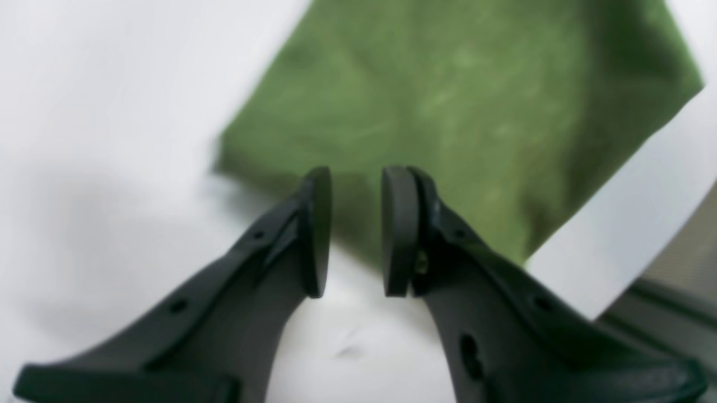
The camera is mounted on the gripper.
Q1. How much distance separates the camera from the spot at (283, 220)? A rough figure will do.
A1. 9cm

Q2. Give me the range from the camera to the spot at (510, 294). A rough figure will do.
A2. 6cm

Q3. Okay, the spot at (532, 296) versus the spot at (412, 322): which one's closer to the camera?
A3. the spot at (532, 296)

Q4. What distance separates the spot at (234, 268) from the camera? A rough figure will do.
A4. 7cm

